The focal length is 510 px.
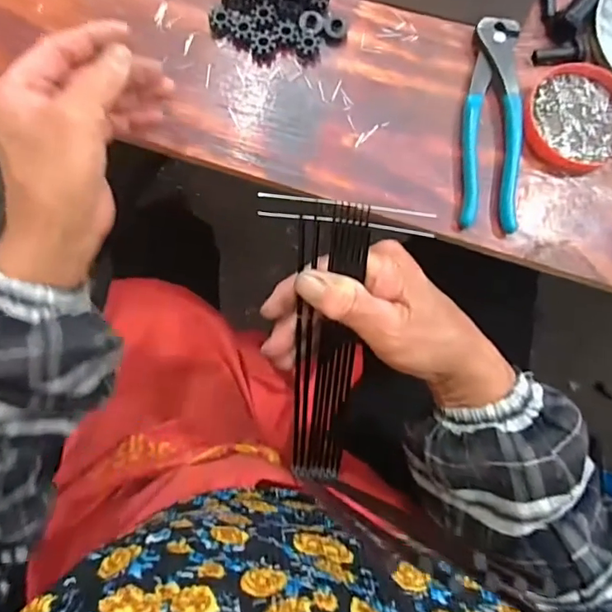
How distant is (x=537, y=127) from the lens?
14.51 inches

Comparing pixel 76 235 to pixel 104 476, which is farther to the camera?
pixel 104 476

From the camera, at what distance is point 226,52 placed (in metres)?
0.364

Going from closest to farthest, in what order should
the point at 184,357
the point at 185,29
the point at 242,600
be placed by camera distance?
the point at 242,600
the point at 185,29
the point at 184,357

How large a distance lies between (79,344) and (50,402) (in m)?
0.042

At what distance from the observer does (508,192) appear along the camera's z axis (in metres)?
0.363

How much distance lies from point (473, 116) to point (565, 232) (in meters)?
0.108

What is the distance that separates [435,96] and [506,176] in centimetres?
8.1

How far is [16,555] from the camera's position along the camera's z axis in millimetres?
322

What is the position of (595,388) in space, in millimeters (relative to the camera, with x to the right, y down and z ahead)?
(612, 157, 1155)

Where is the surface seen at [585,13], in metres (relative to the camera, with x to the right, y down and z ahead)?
(0.216, -0.228, 0.366)

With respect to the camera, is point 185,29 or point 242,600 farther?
point 185,29

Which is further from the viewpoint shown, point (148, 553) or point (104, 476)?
point (104, 476)

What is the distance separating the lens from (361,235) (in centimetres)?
28.6

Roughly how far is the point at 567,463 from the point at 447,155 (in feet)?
0.683

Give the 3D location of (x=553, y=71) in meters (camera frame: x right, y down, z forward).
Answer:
(0.190, -0.184, 0.373)

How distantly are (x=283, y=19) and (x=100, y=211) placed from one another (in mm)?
207

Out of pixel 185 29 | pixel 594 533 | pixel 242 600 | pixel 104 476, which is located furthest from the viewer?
pixel 104 476

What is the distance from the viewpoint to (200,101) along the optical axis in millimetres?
361

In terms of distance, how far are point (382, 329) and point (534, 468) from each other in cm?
11.5

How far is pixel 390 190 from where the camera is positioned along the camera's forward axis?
366 mm

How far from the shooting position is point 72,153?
0.247 meters

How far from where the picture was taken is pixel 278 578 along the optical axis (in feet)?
0.851
